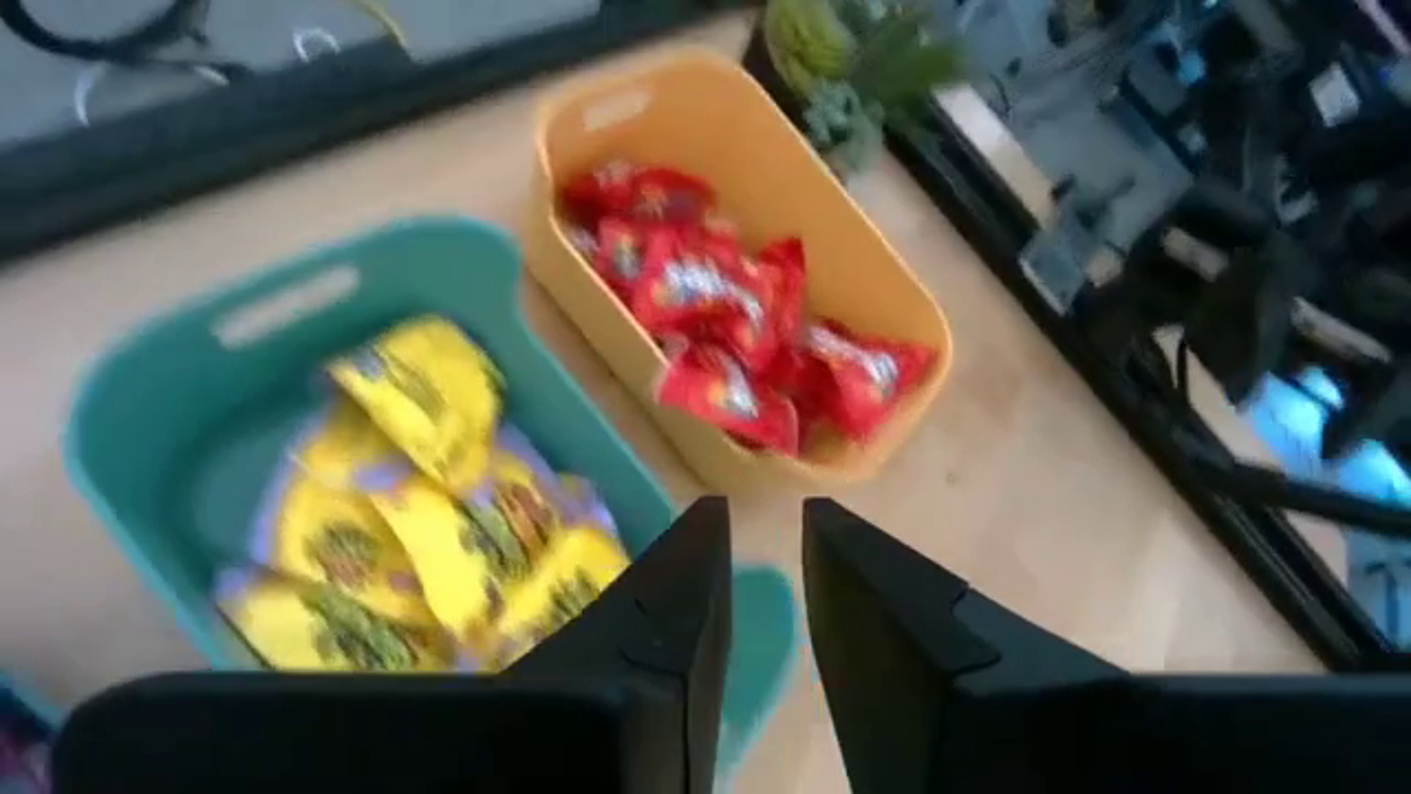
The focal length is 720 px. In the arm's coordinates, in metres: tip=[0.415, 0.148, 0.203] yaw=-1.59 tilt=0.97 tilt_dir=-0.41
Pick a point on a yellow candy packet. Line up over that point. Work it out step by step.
Yellow candy packet: pixel (585, 561)
Where the gripper would land: (472, 695)
Offset right in the image: about 0.024 m
Offset up in the image: about 0.042 m
Image right, in the arm's axes = (cos(yaw), sin(yaw)) = (cos(-1.59), sin(-1.59)) = (-0.019, -1.000)
Image up, in the arm's axes = (-sin(yaw), cos(yaw)) = (1.000, -0.019)
Move = offset right * image right + offset up * image up = 0.024 * (-0.019, -1.000) + 0.042 * (1.000, -0.019) = (0.042, -0.025) m
Target = tip + move = (0.415, 0.148) + (0.042, -0.025) = (0.457, 0.123) m
Length of the move = sqrt(0.042^2 + (-0.025)^2) = 0.049 m
Lined up before moving (within 0.02 m)? 0.049 >= 0.02, so no
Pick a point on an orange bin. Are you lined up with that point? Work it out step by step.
Orange bin: pixel (684, 113)
Where the gripper would land: (472, 695)
Offset right in the image: about 0.049 m
Offset up in the image: about 0.280 m
Image right, in the arm's axes = (cos(yaw), sin(yaw)) = (cos(-1.59), sin(-1.59)) = (-0.019, -1.000)
Image up, in the arm's axes = (-sin(yaw), cos(yaw)) = (1.000, -0.019)
Move = offset right * image right + offset up * image up = 0.049 * (-0.019, -1.000) + 0.280 * (1.000, -0.019) = (0.279, -0.054) m
Target = tip + move = (0.415, 0.148) + (0.279, -0.054) = (0.694, 0.094) m
Length of the move = sqrt(0.279^2 + (-0.054)^2) = 0.284 m
Lined up (within 0.02 m)? 0.284 >= 0.02, so no
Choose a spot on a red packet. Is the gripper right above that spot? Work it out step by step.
Red packet: pixel (708, 387)
Where the gripper would land: (472, 695)
Offset right in the image: about 0.063 m
Offset up in the image: about 0.116 m
Image right, in the arm's axes = (cos(yaw), sin(yaw)) = (cos(-1.59), sin(-1.59)) = (-0.019, -1.000)
Image up, in the arm's axes = (-sin(yaw), cos(yaw)) = (1.000, -0.019)
Move = offset right * image right + offset up * image up = 0.063 * (-0.019, -1.000) + 0.116 * (1.000, -0.019) = (0.115, -0.065) m
Target = tip + move = (0.415, 0.148) + (0.115, -0.065) = (0.530, 0.083) m
Length of the move = sqrt(0.115^2 + (-0.065)^2) = 0.132 m
Lined up (within 0.02 m)? 0.132 >= 0.02, so no
